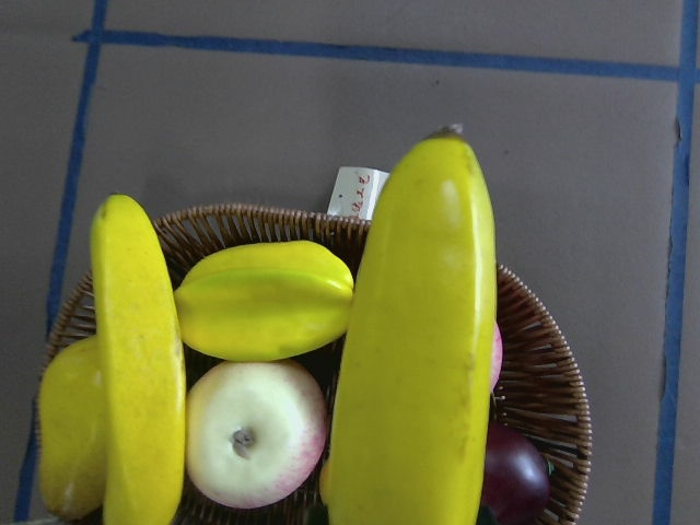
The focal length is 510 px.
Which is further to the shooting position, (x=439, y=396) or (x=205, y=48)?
(x=205, y=48)

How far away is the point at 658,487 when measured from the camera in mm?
303

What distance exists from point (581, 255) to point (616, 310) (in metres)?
0.040

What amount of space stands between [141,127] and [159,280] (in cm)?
15.0

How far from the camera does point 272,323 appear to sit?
25.7cm

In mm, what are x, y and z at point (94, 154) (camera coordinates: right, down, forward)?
(-180, -74, 354)

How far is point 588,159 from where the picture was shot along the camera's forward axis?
0.325 meters

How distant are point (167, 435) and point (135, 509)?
3.7 cm

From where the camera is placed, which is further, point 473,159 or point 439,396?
point 473,159

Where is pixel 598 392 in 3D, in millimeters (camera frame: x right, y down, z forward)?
(152, 81, 311)

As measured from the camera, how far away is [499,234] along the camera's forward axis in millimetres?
325

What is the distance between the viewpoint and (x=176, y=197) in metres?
0.346

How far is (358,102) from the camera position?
341 millimetres

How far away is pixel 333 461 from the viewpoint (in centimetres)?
14.0

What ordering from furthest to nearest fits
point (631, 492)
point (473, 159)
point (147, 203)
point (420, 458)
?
point (147, 203), point (631, 492), point (473, 159), point (420, 458)

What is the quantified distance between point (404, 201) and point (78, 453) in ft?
0.718

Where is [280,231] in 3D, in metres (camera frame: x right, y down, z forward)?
(-0.042, -0.017, 0.297)

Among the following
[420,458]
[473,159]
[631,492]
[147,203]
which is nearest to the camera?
[420,458]

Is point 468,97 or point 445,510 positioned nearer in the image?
point 445,510

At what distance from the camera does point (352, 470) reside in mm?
132

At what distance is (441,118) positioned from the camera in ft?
1.100

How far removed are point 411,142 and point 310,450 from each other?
0.660 feet

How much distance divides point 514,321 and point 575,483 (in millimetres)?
90
